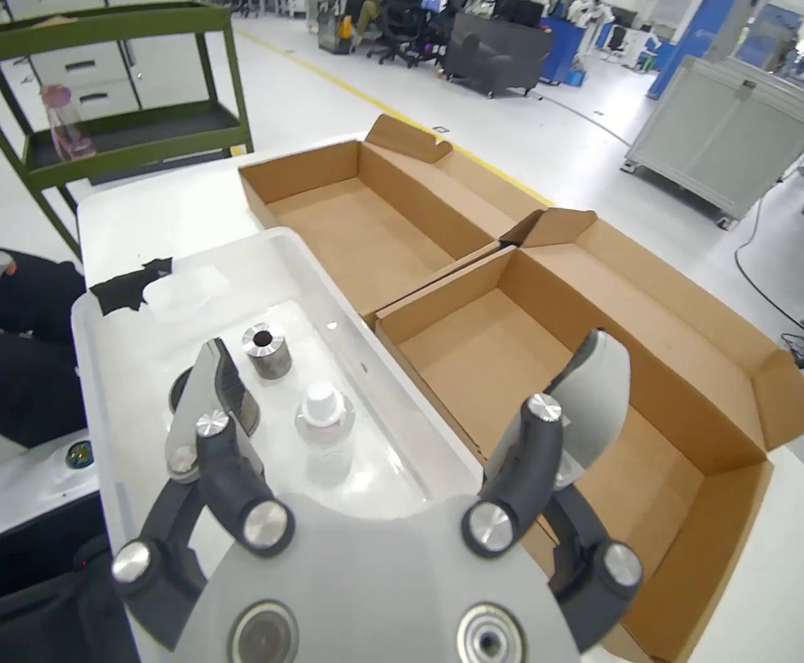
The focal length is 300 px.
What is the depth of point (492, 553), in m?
0.052
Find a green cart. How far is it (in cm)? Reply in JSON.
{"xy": [168, 27], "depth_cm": 68.6}
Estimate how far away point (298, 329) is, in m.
0.350
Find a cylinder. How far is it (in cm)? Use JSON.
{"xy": [266, 351], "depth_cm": 27.6}
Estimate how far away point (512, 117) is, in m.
2.594
